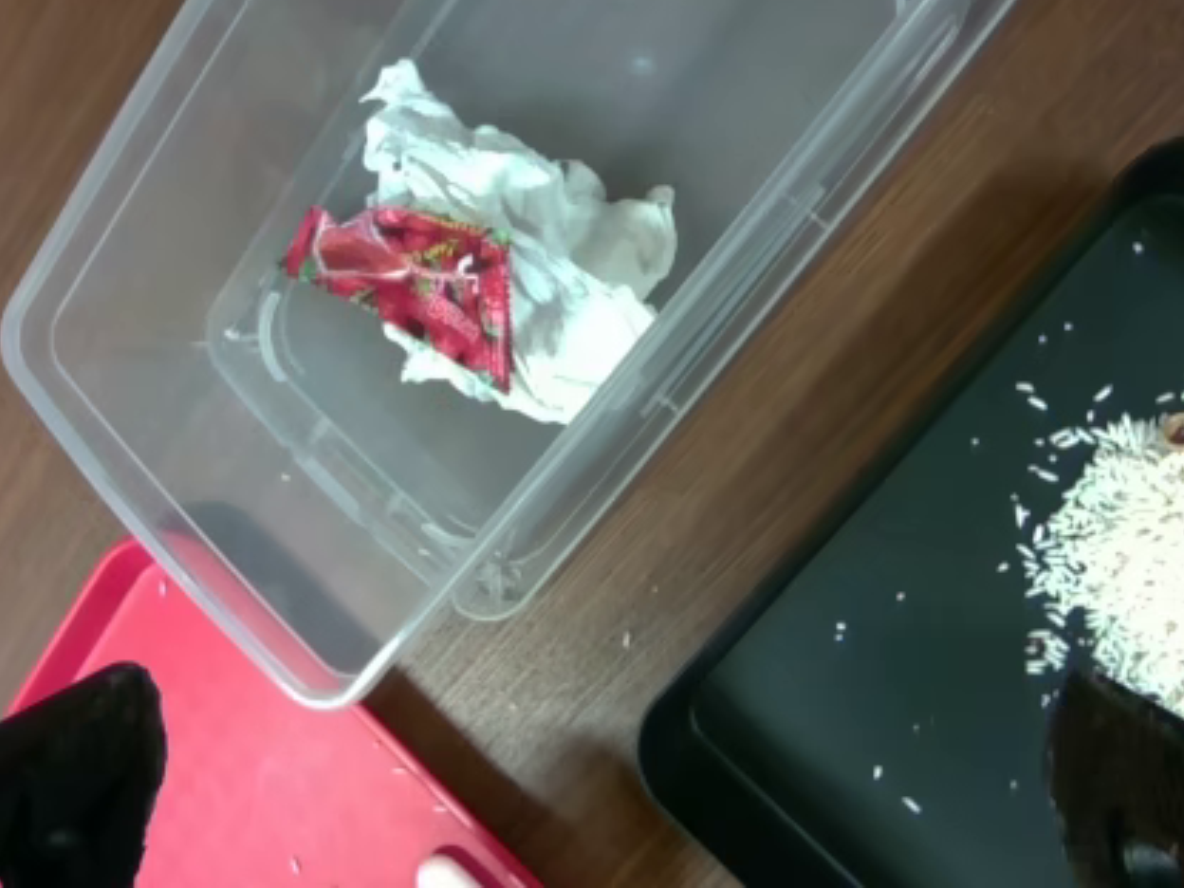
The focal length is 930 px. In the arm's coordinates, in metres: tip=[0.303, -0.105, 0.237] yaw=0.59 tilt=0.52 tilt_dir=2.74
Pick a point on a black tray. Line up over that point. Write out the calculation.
Black tray: at (798, 707)
Where the gripper would land: (812, 474)
Error right in the picture: about -0.004 m
Error up in the picture: about -0.084 m
Picture right, in the arm's axes = (cos(yaw), sin(yaw)) = (cos(0.59), sin(0.59)) = (0.831, 0.556)
Picture up, in the arm's axes = (-sin(yaw), cos(yaw)) = (-0.556, 0.831)
Move = error right * picture right + error up * picture up = -0.004 * (0.831, 0.556) + (-0.084) * (-0.556, 0.831) = (0.043, -0.072) m
Target = tip + move = (0.303, -0.105) + (0.043, -0.072) = (0.346, -0.177) m
Length of the move = sqrt(0.043^2 + (-0.072)^2) = 0.084 m
Lined up already (within 0.02 m)? 0.084 >= 0.02, so no
